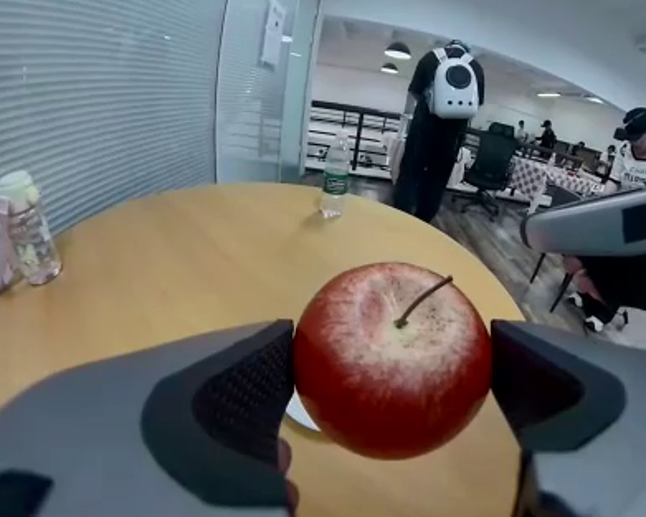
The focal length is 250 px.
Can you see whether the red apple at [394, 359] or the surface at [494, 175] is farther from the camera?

The surface at [494, 175].

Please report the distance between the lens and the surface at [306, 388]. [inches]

3.2 in.

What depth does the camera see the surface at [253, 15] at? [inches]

42.2 in.

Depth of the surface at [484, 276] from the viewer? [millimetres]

456 mm.

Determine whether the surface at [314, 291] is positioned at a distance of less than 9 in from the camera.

No.

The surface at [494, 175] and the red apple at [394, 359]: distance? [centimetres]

327.0 cm.

